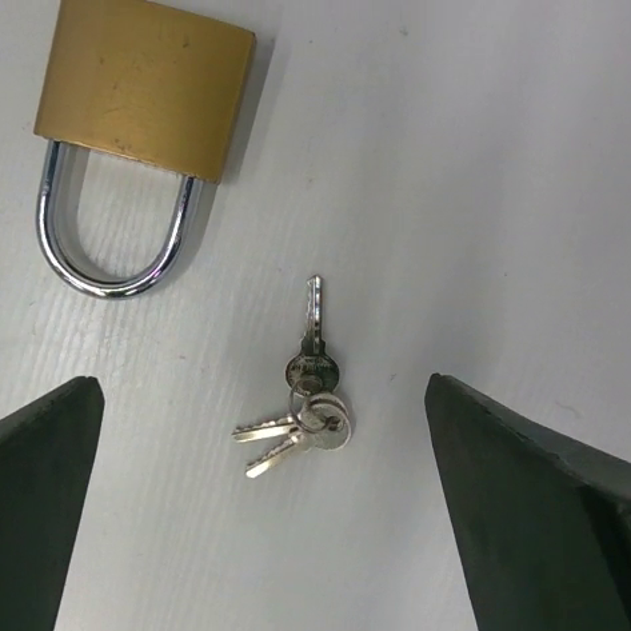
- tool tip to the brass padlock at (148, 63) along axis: 4.0in.
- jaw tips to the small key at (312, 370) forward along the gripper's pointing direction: 1.4in.
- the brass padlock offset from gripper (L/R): Left 1.5in.
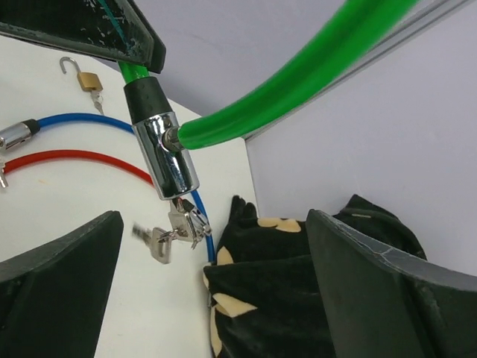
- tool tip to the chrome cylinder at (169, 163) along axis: 0.6in.
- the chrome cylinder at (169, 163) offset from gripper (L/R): Left 0.8in.
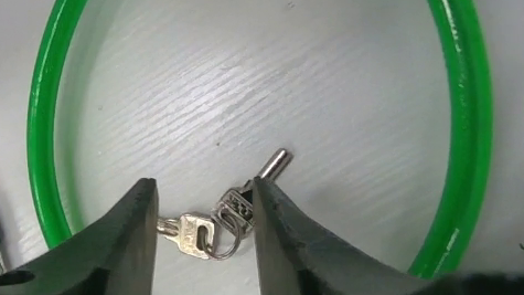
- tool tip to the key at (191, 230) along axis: 0.6in.
